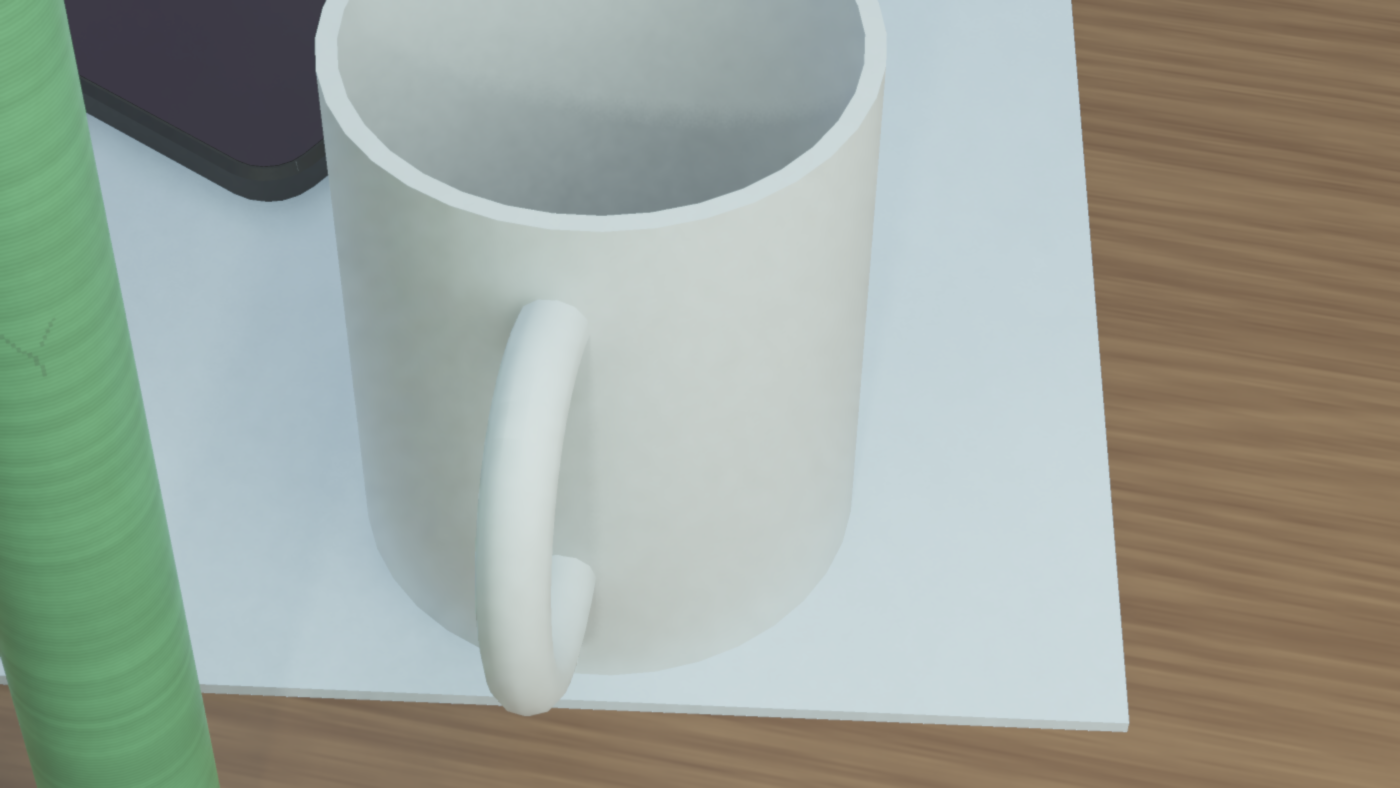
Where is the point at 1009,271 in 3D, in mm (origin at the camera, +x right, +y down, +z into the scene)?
(55, -22, 482)

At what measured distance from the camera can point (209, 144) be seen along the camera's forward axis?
49.1 cm

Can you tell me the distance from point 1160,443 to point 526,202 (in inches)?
4.47

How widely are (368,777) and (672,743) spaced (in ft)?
0.15

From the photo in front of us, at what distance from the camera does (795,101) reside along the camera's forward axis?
1.369 feet

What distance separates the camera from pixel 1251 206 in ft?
1.63

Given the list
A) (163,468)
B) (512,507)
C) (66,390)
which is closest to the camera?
(66,390)

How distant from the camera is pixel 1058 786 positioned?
409 millimetres

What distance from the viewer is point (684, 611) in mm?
411

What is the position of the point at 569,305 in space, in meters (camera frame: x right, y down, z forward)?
(-0.017, -0.012, 0.361)

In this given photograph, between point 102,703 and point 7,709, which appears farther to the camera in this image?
point 7,709

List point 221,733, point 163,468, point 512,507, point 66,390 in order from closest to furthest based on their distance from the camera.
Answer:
1. point 66,390
2. point 512,507
3. point 221,733
4. point 163,468

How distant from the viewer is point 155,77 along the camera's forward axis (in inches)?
19.81

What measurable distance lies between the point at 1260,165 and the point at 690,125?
0.13 metres

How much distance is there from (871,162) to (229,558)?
128mm

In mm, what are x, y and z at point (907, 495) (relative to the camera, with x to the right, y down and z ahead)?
(34, 17, 445)

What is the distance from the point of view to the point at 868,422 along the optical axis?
1.498ft

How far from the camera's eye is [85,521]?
0.32m

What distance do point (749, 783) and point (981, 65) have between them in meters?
0.17

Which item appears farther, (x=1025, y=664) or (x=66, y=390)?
(x=1025, y=664)

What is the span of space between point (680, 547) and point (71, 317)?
12.3 centimetres

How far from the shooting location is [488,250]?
1.173 ft
